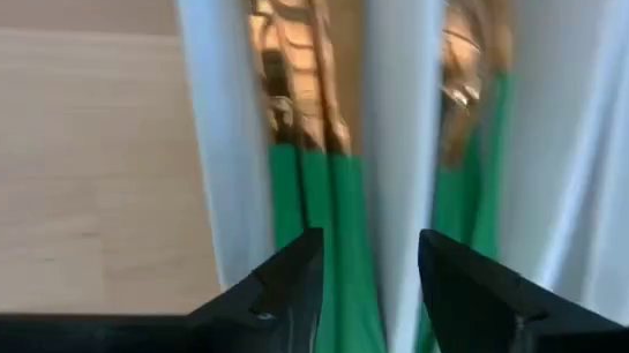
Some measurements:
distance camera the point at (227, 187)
Around 0.129 metres.
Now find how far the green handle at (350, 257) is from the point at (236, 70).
Around 0.074 metres.
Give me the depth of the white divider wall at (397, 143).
Around 0.117 metres.
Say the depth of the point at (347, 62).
Around 0.118 metres.
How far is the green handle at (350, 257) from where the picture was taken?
Around 0.131 metres.
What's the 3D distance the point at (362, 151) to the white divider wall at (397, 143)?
Around 0.012 metres.
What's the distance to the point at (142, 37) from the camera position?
Around 0.121 metres.
